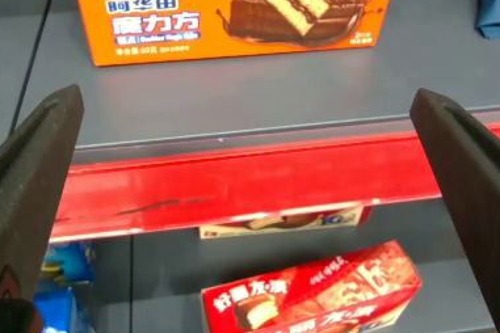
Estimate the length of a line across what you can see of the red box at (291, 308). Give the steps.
True size ≈ 24.6 cm
Opposite edges: (211, 330), (418, 276)
Size in the image = √((418 − 211)² + (330 − 276)²) = 214 px
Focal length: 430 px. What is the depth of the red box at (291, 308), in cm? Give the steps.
Distance = focal length × true size / size in the image = 430 × 24.6 / 214 = 49.4 cm
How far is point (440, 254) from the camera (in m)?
0.623
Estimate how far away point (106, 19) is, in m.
0.244
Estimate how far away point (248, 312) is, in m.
0.462
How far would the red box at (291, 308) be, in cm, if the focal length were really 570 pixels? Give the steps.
Distance = focal length × true size / size in the image = 570 × 24.6 / 214 = 65.5 cm
